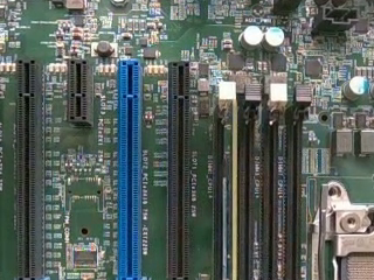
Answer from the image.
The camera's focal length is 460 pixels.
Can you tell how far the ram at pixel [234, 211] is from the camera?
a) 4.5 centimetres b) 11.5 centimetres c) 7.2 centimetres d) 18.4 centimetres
d) 18.4 centimetres
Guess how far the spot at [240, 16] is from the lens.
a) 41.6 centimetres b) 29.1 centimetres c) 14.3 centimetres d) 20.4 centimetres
d) 20.4 centimetres
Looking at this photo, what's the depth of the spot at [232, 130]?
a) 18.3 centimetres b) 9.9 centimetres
a) 18.3 centimetres
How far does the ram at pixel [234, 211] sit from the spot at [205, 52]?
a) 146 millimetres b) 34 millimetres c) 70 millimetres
c) 70 millimetres
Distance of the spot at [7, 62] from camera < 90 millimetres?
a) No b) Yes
a) No
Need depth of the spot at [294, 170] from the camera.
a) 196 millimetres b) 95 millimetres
a) 196 millimetres
